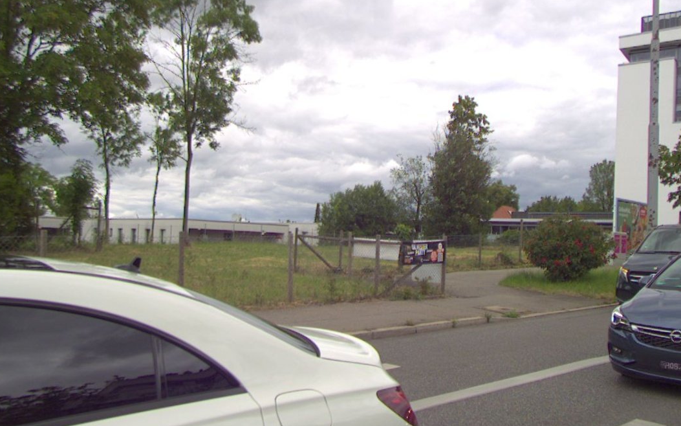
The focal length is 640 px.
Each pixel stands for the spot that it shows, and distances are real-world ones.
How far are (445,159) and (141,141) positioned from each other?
99.3 feet

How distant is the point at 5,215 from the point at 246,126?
1418 centimetres

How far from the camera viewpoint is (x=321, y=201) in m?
57.9

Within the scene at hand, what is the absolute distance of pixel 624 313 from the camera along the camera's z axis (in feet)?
22.8

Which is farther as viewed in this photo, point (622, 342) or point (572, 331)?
point (572, 331)

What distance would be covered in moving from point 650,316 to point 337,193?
52033 millimetres

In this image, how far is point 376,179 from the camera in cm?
5789

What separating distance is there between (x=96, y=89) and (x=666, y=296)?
70.4ft

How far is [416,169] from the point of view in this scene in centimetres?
6016

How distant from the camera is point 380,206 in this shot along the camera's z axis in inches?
2345

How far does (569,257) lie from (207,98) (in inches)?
792

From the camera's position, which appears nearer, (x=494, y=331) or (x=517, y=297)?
(x=494, y=331)

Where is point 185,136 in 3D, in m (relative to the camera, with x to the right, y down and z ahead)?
(-8.28, -3.91, 34.24)

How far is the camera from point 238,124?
3419cm

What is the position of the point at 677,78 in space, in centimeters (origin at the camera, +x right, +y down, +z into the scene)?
(3714, -1424, 7281)

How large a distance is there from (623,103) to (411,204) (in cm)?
3198

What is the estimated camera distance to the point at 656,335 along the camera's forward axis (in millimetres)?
6370

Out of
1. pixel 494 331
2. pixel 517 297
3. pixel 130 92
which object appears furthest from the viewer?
pixel 130 92

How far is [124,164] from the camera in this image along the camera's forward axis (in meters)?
39.0

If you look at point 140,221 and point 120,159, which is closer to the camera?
point 120,159

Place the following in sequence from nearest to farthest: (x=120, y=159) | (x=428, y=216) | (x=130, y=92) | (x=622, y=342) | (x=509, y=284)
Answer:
(x=622, y=342)
(x=509, y=284)
(x=130, y=92)
(x=120, y=159)
(x=428, y=216)

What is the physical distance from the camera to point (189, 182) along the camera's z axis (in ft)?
108

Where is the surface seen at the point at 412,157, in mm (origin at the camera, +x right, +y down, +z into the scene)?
(6905, -5103, 62190)
